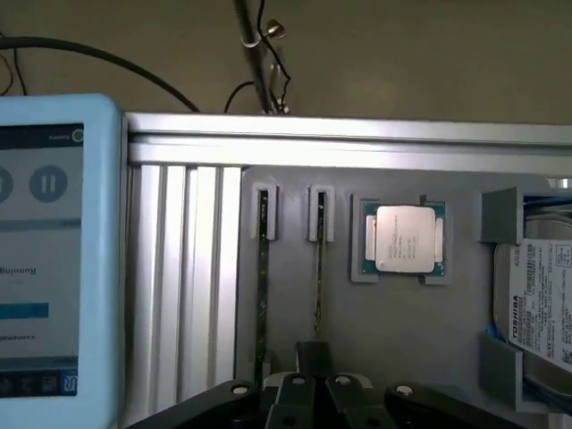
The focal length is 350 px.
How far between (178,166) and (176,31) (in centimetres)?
106.6

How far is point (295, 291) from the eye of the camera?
0.769 feet

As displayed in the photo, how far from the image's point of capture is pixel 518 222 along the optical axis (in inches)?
7.80

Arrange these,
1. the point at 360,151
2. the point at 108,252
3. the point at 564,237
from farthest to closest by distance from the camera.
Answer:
the point at 360,151
the point at 108,252
the point at 564,237

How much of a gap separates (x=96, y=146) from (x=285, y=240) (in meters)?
0.13

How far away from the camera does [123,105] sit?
3.591ft

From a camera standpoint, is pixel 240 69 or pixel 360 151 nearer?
pixel 360 151

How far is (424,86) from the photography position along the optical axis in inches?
42.78

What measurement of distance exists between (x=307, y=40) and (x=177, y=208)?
103.0 cm

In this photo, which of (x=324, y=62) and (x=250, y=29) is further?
(x=324, y=62)

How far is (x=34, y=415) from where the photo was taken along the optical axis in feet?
0.65

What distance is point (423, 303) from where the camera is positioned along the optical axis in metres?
0.23

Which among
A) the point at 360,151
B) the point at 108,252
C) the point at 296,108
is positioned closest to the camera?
the point at 108,252

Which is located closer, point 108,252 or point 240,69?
point 108,252

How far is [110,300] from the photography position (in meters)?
0.20

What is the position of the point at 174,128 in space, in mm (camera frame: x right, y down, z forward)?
(-77, -63, 244)

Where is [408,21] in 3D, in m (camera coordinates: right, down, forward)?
(0.391, -0.625, 1.102)

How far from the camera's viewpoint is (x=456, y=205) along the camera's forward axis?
0.24m

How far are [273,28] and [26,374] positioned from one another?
1.377 feet

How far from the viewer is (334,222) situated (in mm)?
235

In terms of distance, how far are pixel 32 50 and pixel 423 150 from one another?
4.423 ft

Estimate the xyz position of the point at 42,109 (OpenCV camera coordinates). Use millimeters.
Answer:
(-148, -66, 212)

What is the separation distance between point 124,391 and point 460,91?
118.8 centimetres
